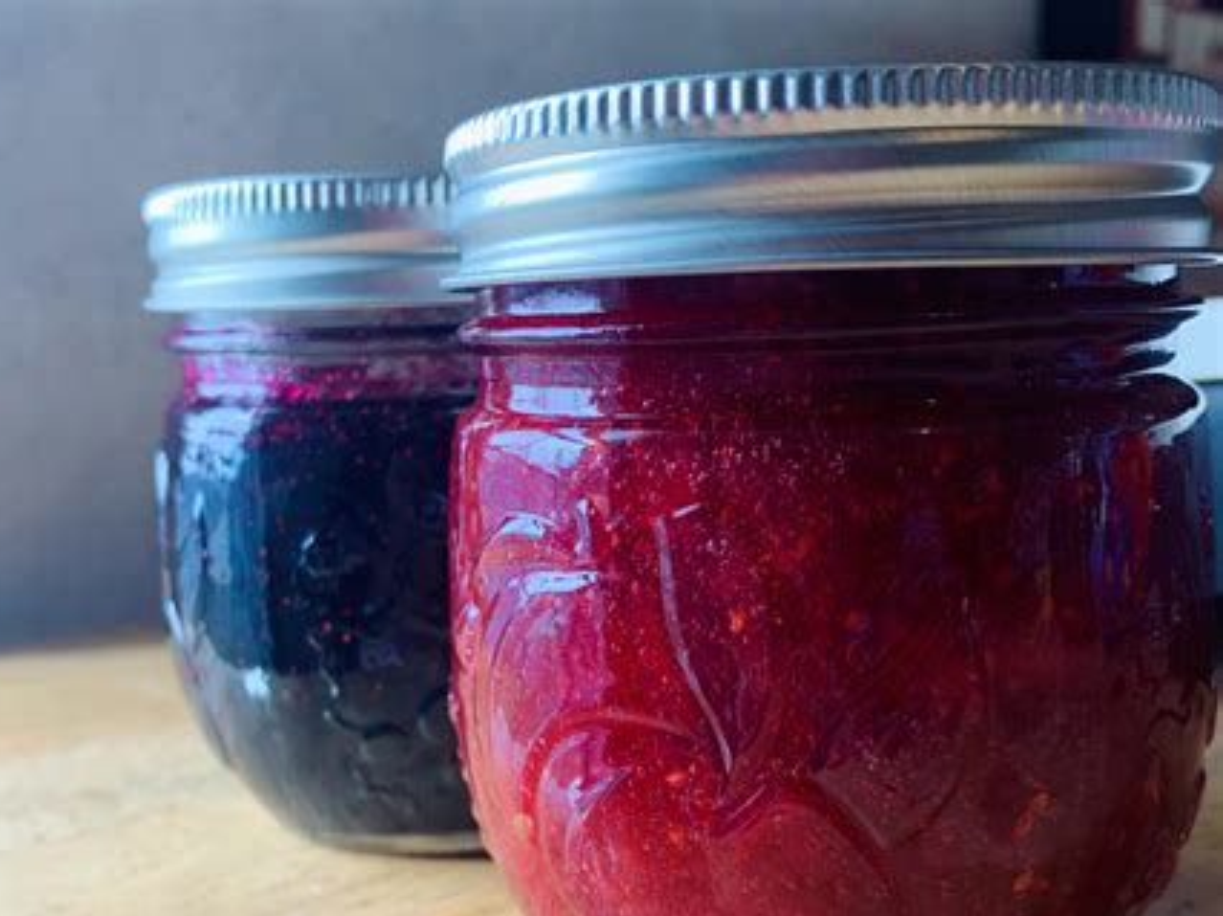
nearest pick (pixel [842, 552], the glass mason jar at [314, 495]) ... Pixel [842, 552].
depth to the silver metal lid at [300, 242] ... 39.4 cm.
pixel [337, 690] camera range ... 41.0 cm.
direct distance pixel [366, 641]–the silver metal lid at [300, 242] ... 5.7 cm.
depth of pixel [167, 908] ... 41.3 cm.
